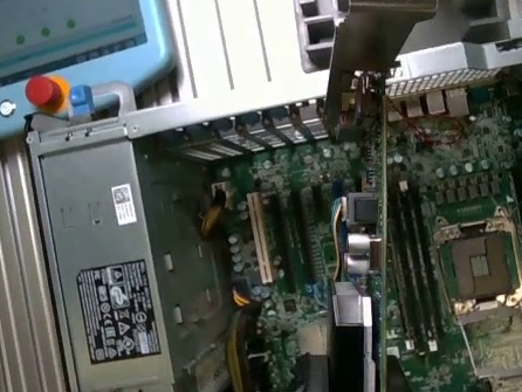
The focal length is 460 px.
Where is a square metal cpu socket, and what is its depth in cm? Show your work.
Position in the image: (479, 256)
Opposite edges: (478, 237), (488, 298)
Apparent size = sqrt((488 - 478)^2 + (298 - 237)^2) = 62 px
Real size ≈ 5.7 cm
Distance = focal length * real size / apparent size = 460 * 5.7 / 62 = 42.3 cm
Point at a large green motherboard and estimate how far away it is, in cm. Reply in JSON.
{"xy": [487, 320], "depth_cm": 42.3}
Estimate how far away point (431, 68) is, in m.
0.284
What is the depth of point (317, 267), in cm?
43.9
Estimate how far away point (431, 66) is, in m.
0.284
